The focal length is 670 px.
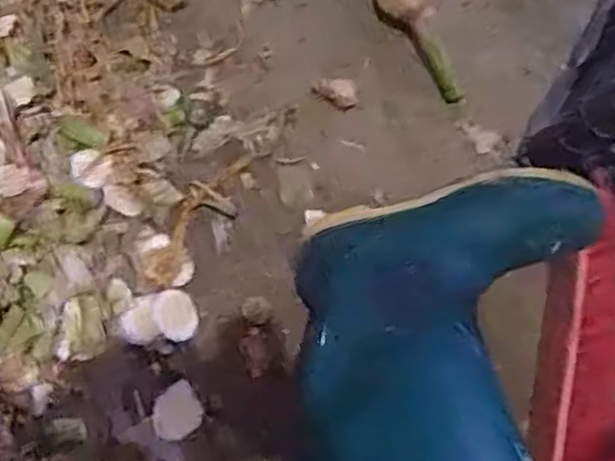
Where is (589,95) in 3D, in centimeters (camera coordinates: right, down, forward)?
(21.5, -10.7, 55.2)

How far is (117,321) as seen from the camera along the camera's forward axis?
0.541 m

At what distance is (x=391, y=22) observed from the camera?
61.1 cm

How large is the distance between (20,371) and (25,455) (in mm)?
65

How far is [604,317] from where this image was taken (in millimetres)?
582

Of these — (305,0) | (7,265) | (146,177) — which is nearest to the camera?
(7,265)

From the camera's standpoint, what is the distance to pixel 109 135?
0.562 m

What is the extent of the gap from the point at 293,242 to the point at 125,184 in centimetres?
15.4

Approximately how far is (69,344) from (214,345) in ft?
0.392

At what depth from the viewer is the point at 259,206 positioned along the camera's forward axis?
58.6 cm

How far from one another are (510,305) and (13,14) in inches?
20.22

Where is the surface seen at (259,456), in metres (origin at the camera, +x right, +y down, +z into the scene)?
(-0.042, 0.181, 0.554)

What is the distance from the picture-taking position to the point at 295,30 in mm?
616

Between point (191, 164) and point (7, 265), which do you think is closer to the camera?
point (7, 265)

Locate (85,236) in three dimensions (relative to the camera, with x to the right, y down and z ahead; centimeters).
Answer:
(-18.6, 0.5, 53.5)

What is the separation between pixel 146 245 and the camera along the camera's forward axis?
0.556 m

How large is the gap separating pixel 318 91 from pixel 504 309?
0.814 ft

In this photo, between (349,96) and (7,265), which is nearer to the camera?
(7,265)

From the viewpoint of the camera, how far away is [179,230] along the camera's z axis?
0.566 metres

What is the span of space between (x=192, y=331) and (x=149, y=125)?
0.183 m

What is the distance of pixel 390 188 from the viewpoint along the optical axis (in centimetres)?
60.4

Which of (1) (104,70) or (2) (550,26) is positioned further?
(2) (550,26)

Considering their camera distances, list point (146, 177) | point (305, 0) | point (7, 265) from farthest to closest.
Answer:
point (305, 0) → point (146, 177) → point (7, 265)
